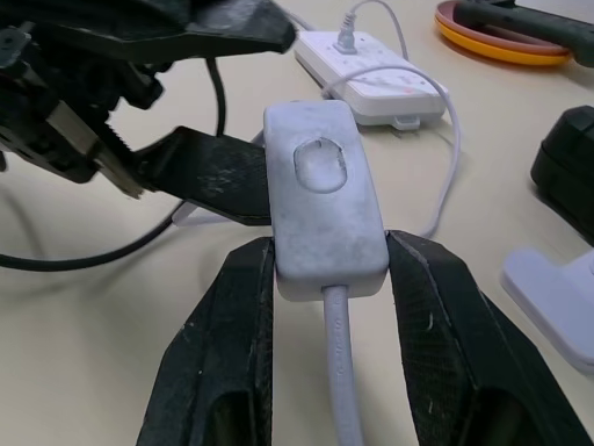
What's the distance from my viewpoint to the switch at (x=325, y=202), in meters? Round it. 0.10 meters
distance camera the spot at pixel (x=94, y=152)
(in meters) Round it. 0.15 meters
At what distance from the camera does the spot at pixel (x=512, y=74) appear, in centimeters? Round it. 54 centimeters
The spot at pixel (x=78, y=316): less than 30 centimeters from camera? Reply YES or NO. YES
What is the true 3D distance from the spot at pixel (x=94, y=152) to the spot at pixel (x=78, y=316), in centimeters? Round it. 11 centimeters
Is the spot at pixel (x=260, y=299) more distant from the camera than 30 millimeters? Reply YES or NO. YES
